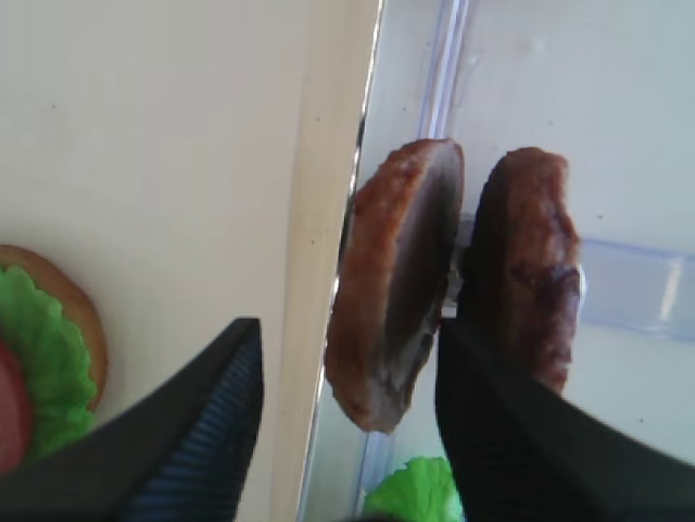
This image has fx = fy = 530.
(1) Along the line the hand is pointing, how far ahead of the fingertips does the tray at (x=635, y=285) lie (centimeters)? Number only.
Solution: 7.9
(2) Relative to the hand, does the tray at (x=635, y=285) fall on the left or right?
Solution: right
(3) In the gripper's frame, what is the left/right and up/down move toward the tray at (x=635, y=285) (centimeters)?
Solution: right: 11.0 and down: 2.2
